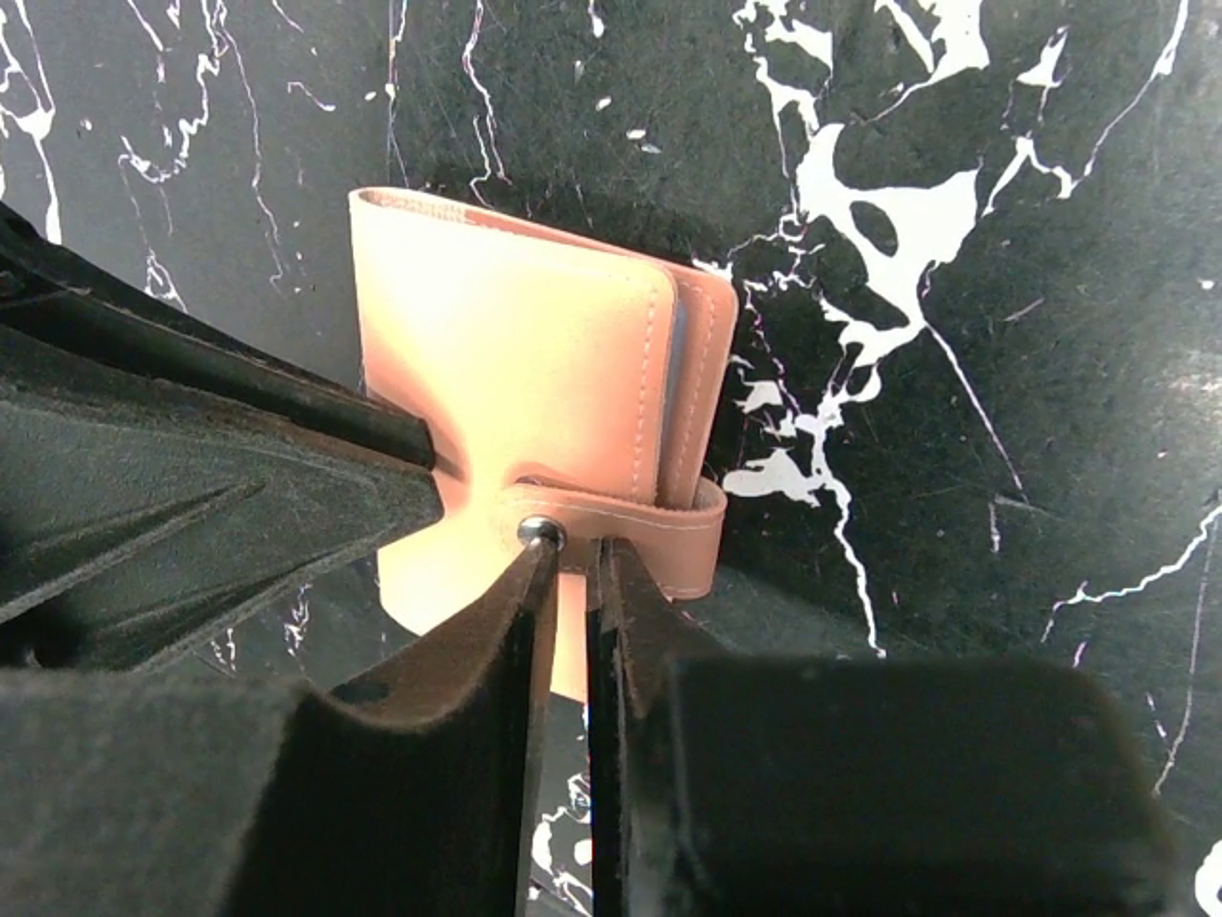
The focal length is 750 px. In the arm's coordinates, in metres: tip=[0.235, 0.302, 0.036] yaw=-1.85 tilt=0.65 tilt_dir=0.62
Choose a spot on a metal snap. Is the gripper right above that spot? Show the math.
Metal snap: at (543, 530)
Spot straight below the gripper: (576, 545)
Error right in the image: about -0.007 m
Error up in the image: about 0.003 m
Image right, in the arm's axes = (cos(yaw), sin(yaw)) = (cos(-1.85), sin(-1.85)) = (-0.276, -0.961)
Image up, in the arm's axes = (-sin(yaw), cos(yaw)) = (0.961, -0.276)
Move = error right * image right + error up * image up = -0.007 * (-0.276, -0.961) + 0.003 * (0.961, -0.276) = (0.005, 0.006) m
New position = tip + move = (0.235, 0.302) + (0.005, 0.006) = (0.240, 0.308) m
Distance to move = sqrt(0.005^2 + 0.006^2) = 0.008 m
Lined up (within 0.02 m)? 0.008 < 0.02, so yes
